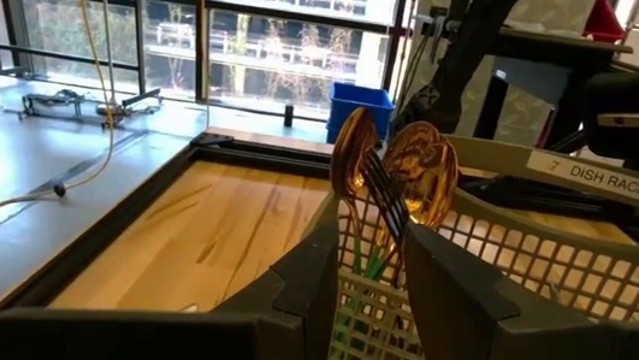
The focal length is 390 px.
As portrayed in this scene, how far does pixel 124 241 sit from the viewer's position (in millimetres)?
446

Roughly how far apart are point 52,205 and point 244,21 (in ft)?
6.648

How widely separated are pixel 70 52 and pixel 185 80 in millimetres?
932

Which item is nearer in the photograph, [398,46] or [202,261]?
[202,261]

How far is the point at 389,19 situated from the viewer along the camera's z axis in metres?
3.058

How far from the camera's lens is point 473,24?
1.649 ft

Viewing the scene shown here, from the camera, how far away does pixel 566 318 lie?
0.183ft

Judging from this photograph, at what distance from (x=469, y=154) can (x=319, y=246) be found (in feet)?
0.692

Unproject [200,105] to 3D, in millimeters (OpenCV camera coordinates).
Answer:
(-1052, -662, 3473)

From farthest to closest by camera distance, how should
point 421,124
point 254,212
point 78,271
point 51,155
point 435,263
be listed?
point 51,155, point 254,212, point 78,271, point 421,124, point 435,263

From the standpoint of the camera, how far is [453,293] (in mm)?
70

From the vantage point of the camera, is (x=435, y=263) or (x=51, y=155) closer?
(x=435, y=263)

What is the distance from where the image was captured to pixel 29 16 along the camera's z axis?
312.9cm

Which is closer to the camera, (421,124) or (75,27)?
(421,124)

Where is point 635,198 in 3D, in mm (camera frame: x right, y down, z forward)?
(198, 11, 235)

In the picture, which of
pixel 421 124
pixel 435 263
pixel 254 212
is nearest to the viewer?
pixel 435 263

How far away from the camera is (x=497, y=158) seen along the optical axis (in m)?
0.259

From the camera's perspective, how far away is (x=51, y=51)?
3.215m

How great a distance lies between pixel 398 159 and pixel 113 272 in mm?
310

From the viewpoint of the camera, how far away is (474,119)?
61.81 inches

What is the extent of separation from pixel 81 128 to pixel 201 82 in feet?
3.266

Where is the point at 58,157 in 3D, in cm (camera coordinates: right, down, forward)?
(-149.9, -13.2, 226.7)

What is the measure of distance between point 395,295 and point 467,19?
0.429 meters
